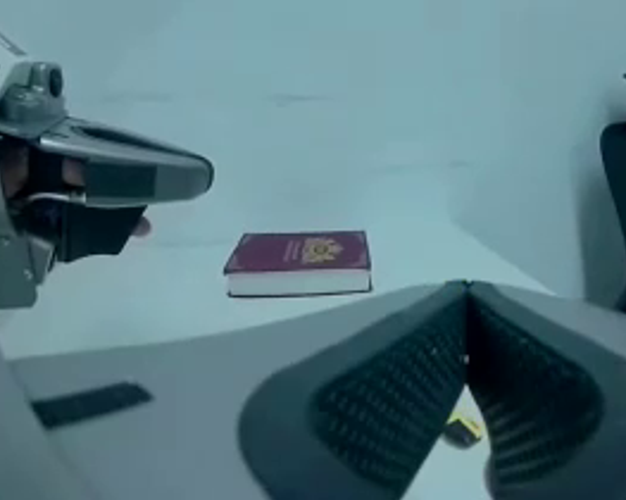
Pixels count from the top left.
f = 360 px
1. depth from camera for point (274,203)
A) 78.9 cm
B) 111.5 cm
A
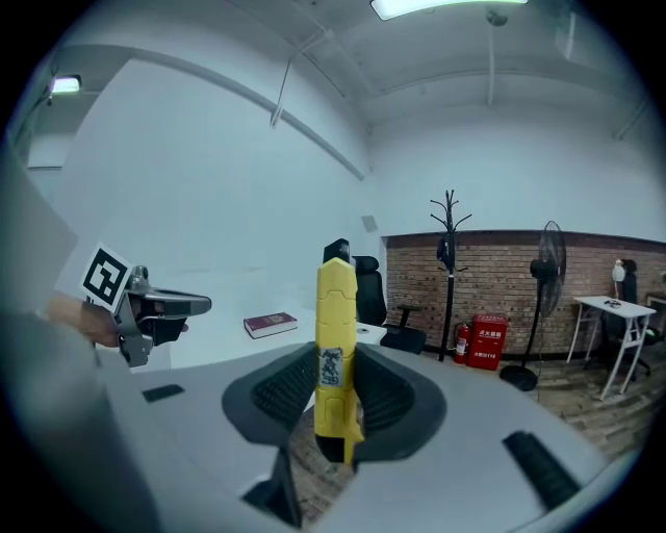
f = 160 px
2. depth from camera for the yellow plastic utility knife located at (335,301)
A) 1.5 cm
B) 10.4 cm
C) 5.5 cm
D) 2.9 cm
B
